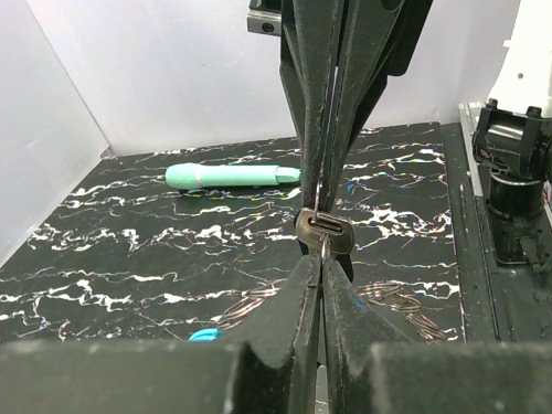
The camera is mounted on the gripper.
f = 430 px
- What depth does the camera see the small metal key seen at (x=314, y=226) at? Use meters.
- 0.156 meters.
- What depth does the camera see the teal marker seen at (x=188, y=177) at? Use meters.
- 0.730 meters.
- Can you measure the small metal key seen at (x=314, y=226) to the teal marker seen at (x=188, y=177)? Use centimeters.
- 62.2 centimeters.
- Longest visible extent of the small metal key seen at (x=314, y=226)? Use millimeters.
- 22 millimeters.
